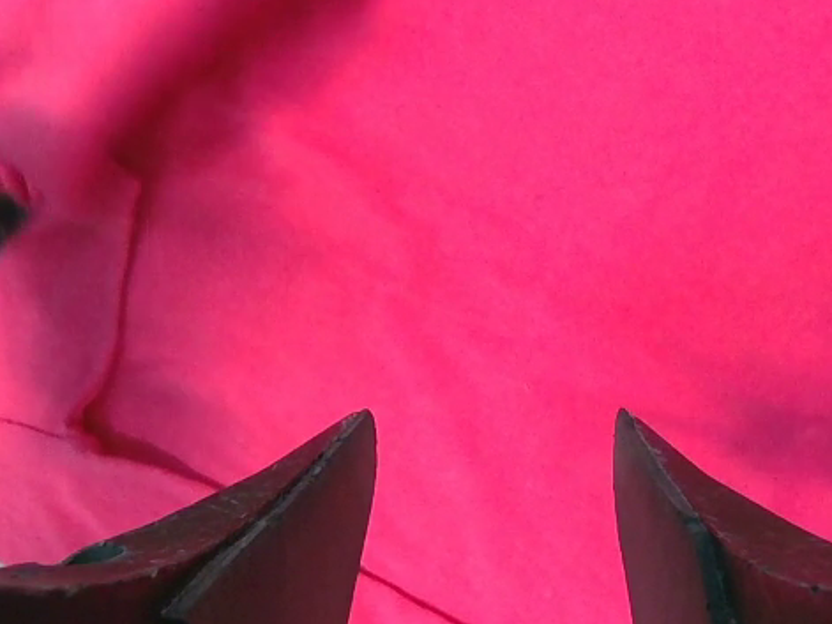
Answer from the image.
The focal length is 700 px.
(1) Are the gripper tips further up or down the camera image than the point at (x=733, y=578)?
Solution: up
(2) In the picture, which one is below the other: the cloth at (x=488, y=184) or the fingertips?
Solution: the fingertips
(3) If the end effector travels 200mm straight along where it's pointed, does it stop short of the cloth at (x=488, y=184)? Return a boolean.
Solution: false
